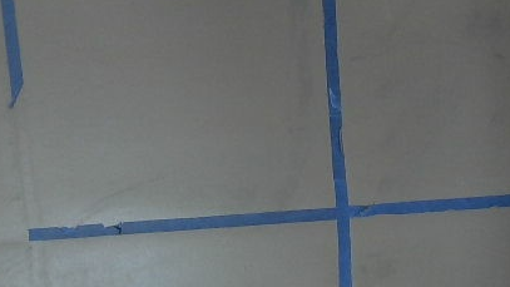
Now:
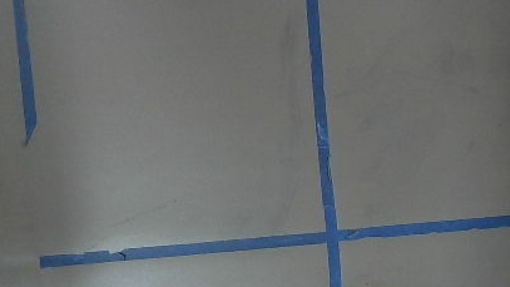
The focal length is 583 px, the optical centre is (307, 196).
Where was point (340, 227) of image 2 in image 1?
[351, 203]
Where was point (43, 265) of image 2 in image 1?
[32, 237]
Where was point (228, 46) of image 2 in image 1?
[233, 3]
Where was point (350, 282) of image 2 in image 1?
[360, 261]
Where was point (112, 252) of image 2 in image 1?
[106, 225]
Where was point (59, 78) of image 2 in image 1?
[47, 34]
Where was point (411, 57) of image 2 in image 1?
[434, 18]
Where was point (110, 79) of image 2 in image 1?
[103, 37]
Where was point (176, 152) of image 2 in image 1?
[175, 118]
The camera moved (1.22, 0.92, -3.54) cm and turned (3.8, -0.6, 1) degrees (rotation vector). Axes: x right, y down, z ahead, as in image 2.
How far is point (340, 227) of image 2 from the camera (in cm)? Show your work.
Same point in image 1: (351, 203)
Lens distortion: small
Without the rotation = (351, 203) rotated by (-3.8, 0.6, -1) degrees = (358, 241)
Disparity in x = 358 - 340 = 18 px
Pixels from centre = 358 - 307 = 51 px
Depth = (focal length * move right - pixels from centre * move ahead) / disparity = (583 * 1.22 - 51 * (-3.54)) / 18 = (711.26 - (-180.54)) / 18 = 891.8 / 18 = 49.5 cm
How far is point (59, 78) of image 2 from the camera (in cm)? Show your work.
Same point in image 1: (47, 34)
Lens distortion: small
Without the rotation = (47, 34) rotated by (-3.8, 0.6, -1) degrees = (56, 80)
Disparity in x = 56 - 59 = -3 px, too small to triangulate
Depth by eye: about 48.7 cm
